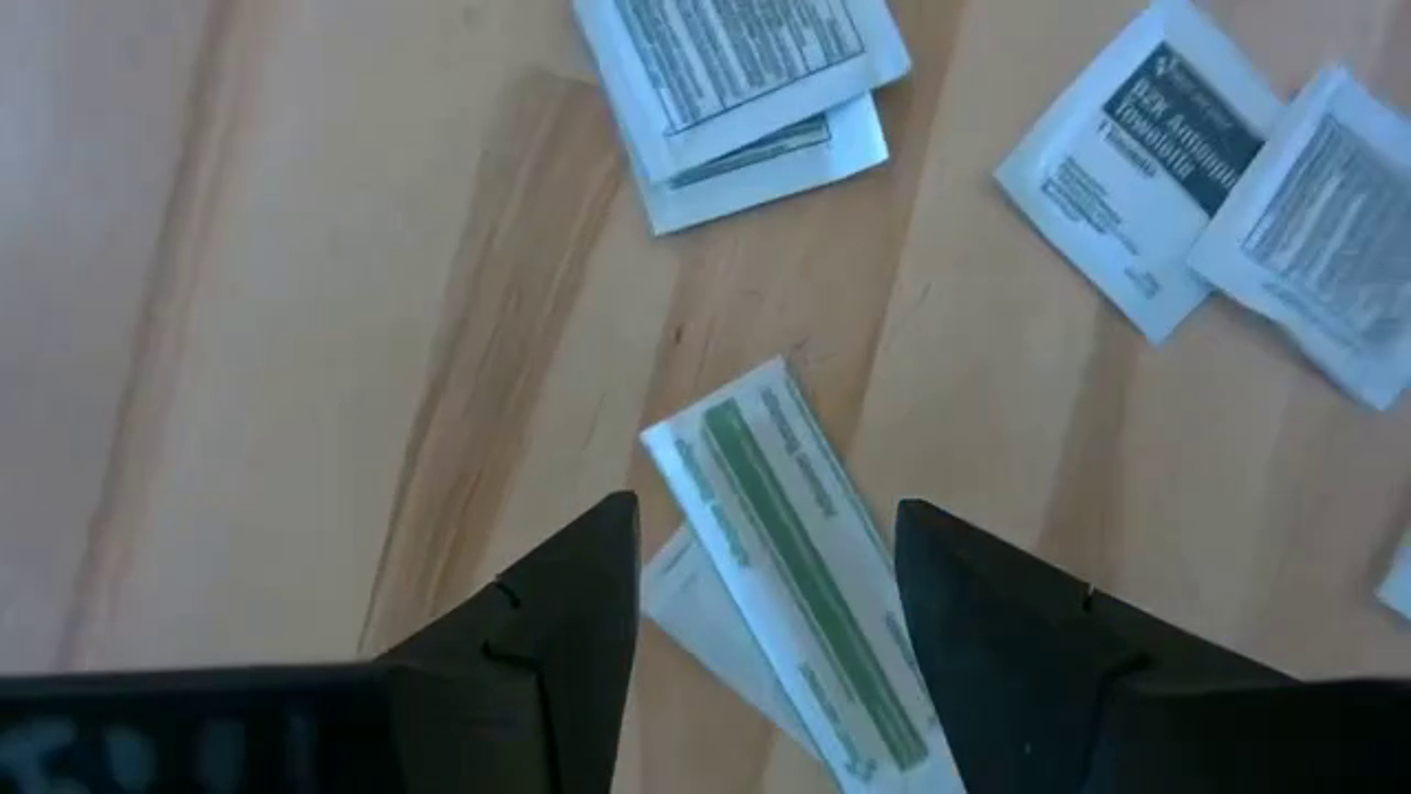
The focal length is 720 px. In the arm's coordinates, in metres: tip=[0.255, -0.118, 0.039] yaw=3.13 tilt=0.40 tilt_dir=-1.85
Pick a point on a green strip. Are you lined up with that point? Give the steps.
Green strip: pixel (770, 477)
Where the gripper would land: (743, 503)
Error right in the image ~ 0.006 m
Error up in the image ~ 0.005 m
Image right, in the arm's axes = (cos(yaw), sin(yaw)) = (cos(3.13), sin(3.13)) = (-1.000, 0.012)
Image up, in the arm's axes = (-sin(yaw), cos(yaw)) = (-0.012, -1.000)
Move = error right * image right + error up * image up = 0.006 * (-1.000, 0.012) + 0.005 * (-0.012, -1.000) = (-0.006, -0.005) m
Target = tip + move = (0.255, -0.118) + (-0.006, -0.005) = (0.249, -0.123) m
Length of the move = sqrt((-0.006)**2 + (-0.005)**2) = 0.008 m
Lined up (within 0.02 m)? 0.008 < 0.02, so yes
